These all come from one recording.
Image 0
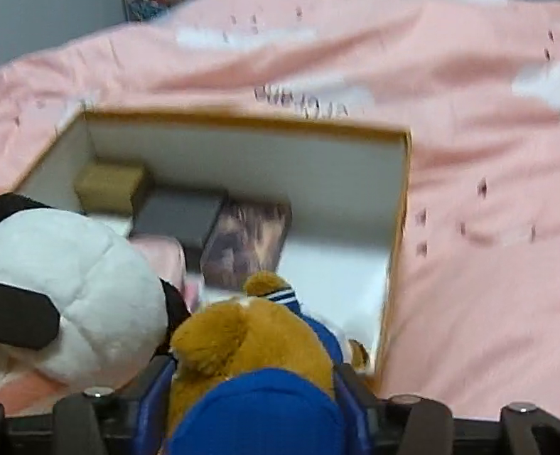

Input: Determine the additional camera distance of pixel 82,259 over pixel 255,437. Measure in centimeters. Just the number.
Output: 8.4
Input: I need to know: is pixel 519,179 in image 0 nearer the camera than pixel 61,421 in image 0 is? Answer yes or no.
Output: no
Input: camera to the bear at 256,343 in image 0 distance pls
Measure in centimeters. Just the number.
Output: 13.4
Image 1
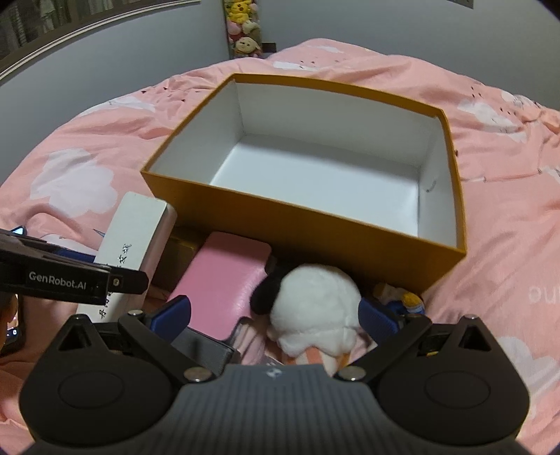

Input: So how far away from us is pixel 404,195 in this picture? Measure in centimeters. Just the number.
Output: 33.0
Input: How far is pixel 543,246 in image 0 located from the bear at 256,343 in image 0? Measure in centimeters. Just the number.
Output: 33.7
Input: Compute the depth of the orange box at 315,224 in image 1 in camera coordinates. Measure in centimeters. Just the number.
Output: 20.5
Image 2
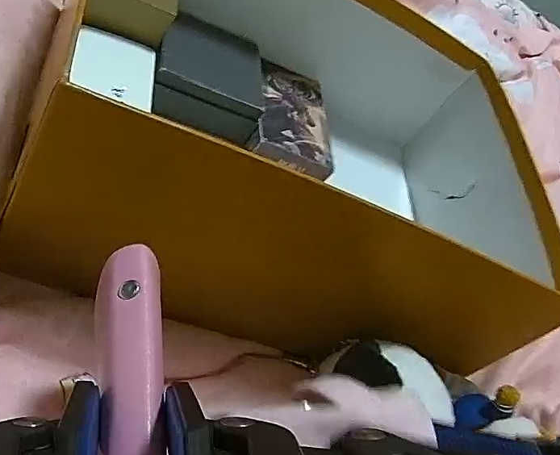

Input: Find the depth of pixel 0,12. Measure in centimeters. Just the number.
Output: 28.0
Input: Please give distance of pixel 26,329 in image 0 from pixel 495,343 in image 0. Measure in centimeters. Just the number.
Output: 26.8
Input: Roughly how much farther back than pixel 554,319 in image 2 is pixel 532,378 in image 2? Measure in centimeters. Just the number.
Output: 5.9
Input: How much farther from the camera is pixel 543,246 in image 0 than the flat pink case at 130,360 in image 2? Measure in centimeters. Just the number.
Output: 25.5
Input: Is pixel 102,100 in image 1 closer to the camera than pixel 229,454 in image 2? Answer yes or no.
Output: no
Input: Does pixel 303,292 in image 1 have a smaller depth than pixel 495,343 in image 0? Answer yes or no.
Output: yes
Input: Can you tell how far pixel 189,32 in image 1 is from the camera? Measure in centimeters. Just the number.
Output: 134.9
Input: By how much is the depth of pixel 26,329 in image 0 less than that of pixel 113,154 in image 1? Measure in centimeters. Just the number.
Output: 13.7
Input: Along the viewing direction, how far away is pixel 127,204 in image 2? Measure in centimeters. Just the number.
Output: 21.9
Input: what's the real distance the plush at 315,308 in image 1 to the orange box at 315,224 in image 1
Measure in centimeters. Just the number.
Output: 6.5
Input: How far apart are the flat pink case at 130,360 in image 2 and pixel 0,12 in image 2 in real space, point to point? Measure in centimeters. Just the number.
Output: 23.4
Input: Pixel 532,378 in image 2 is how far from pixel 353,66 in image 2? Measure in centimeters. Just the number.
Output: 25.3
